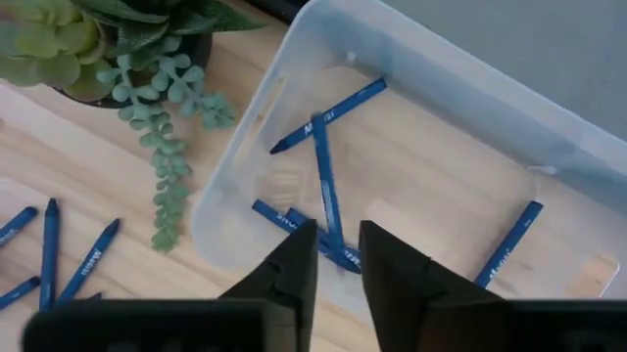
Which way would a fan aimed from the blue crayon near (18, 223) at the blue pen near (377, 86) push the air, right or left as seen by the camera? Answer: Right
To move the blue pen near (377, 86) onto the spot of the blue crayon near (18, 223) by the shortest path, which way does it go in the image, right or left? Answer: Left
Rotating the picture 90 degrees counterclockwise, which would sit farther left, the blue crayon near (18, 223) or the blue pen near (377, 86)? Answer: The blue pen
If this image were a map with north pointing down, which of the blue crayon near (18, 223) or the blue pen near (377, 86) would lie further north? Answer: The blue crayon
